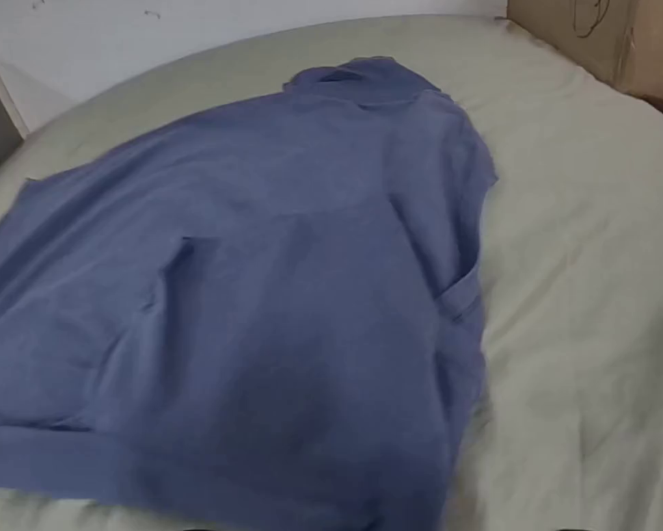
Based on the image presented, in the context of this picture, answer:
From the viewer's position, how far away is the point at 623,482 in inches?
4.72

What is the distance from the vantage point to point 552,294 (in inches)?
8.04

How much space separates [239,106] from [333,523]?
465 mm

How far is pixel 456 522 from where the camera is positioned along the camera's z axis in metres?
0.129

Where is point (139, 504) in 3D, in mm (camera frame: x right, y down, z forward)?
(-101, 111, 154)

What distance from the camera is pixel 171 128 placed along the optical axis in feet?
1.568

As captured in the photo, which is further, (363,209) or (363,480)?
(363,209)

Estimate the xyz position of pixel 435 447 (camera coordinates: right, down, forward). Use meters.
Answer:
(0.044, 0.076, 0.147)

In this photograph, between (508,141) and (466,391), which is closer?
(466,391)

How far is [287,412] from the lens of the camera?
0.173 m

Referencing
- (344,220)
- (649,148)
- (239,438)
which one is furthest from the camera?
(649,148)

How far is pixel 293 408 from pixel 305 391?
1.0cm

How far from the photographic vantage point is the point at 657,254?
0.216m

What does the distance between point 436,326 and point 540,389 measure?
0.206ft

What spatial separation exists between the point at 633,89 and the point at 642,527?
0.623 meters

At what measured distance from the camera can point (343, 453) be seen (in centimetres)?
15.4

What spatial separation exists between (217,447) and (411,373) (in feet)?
0.328

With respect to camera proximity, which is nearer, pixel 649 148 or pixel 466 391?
pixel 466 391

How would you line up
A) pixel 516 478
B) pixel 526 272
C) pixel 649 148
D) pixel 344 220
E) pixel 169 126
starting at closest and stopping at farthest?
pixel 516 478
pixel 526 272
pixel 344 220
pixel 649 148
pixel 169 126

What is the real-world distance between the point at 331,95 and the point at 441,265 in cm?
29.1

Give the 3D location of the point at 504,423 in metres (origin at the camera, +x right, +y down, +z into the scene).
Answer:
(0.080, 0.070, 0.156)

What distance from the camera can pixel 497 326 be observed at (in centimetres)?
19.5

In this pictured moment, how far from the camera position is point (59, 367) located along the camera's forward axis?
0.232m
